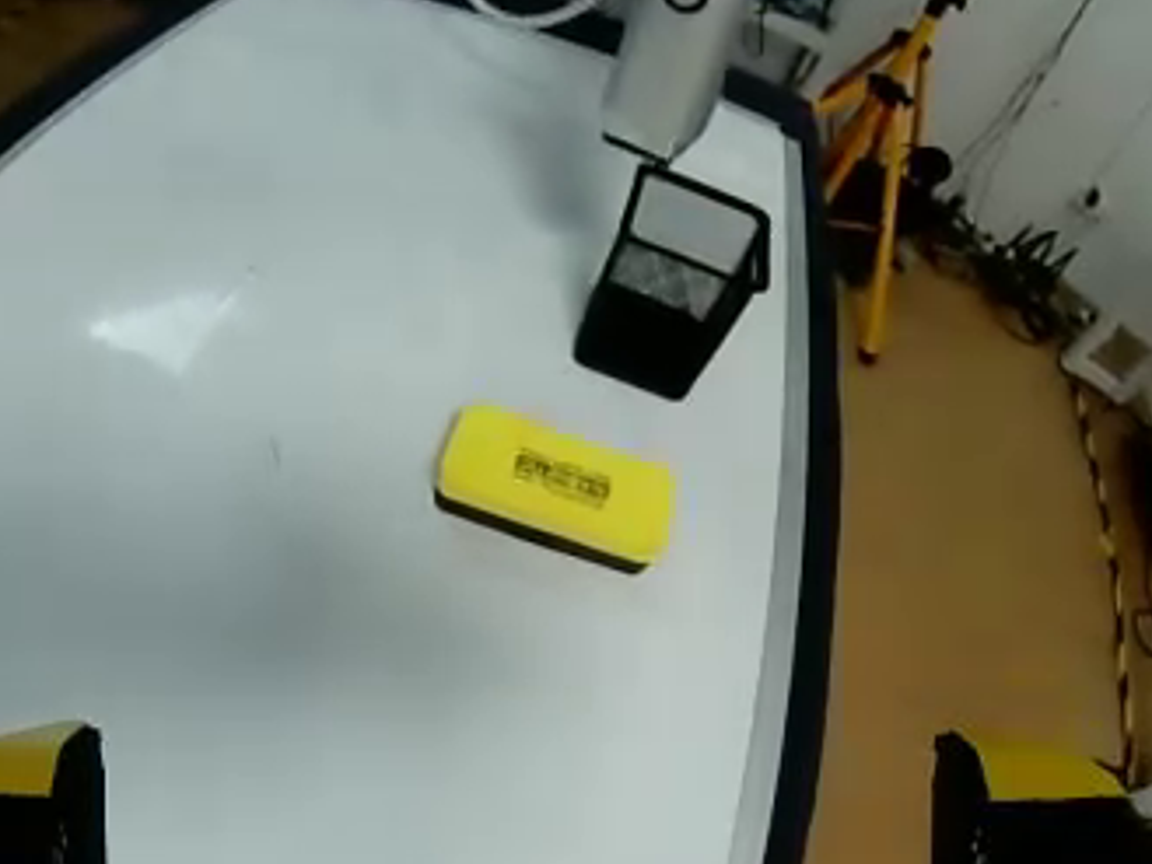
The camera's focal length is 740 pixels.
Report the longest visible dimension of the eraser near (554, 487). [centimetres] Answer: 11.2 cm
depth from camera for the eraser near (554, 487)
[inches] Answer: 13.3 in
